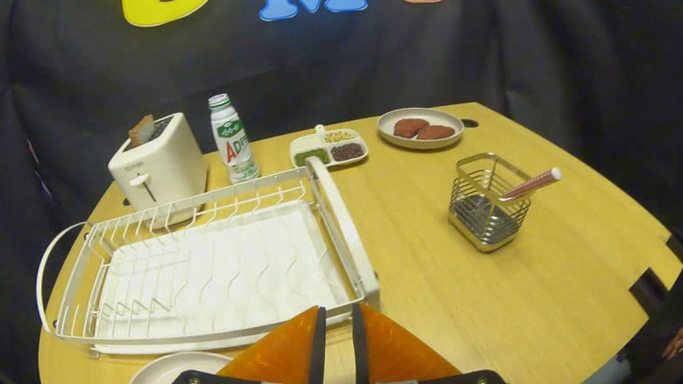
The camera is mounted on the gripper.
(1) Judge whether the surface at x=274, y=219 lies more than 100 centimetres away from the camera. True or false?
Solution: False.
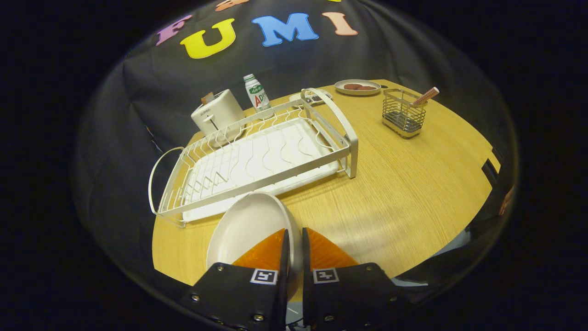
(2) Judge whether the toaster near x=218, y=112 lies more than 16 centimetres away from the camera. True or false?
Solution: True.
